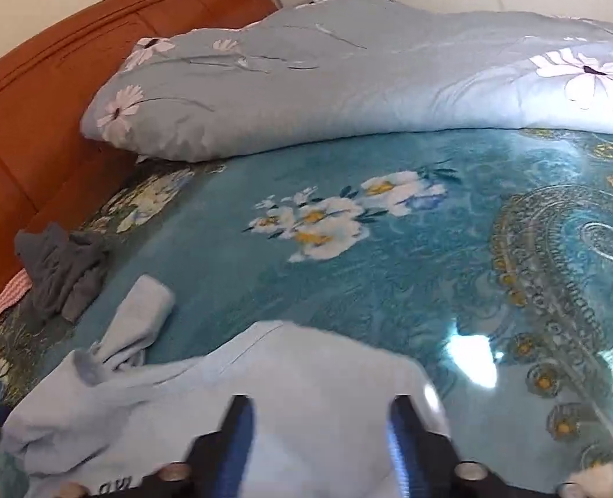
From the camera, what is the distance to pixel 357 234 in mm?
321

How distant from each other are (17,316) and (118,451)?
2.144 ft

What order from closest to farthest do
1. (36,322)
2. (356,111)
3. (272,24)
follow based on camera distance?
(356,111), (36,322), (272,24)

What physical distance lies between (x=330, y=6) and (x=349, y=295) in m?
1.208

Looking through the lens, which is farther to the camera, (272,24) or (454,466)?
(272,24)

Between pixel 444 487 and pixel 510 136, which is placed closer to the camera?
pixel 444 487

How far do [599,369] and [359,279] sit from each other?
0.606 ft

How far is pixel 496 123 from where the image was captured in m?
0.362

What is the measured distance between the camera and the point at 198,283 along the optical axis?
0.373m

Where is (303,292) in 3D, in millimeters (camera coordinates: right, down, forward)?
(-3, 36, 289)

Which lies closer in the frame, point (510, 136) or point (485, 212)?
point (485, 212)

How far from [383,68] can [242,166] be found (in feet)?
0.974

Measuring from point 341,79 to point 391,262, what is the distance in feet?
1.391

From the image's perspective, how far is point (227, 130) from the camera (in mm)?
624

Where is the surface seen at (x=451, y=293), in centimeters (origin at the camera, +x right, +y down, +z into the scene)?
(9.7, 2.7, 22.4)

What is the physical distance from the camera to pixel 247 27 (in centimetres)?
98.4

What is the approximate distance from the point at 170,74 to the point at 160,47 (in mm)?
148

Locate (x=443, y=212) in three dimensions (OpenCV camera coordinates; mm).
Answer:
(118, -35, 295)

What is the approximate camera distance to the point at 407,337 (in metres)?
0.212

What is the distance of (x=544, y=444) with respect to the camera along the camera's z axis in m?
0.125

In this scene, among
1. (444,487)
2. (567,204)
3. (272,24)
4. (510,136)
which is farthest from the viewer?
(272,24)

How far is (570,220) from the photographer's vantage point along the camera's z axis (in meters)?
0.226

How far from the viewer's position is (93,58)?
84.5cm
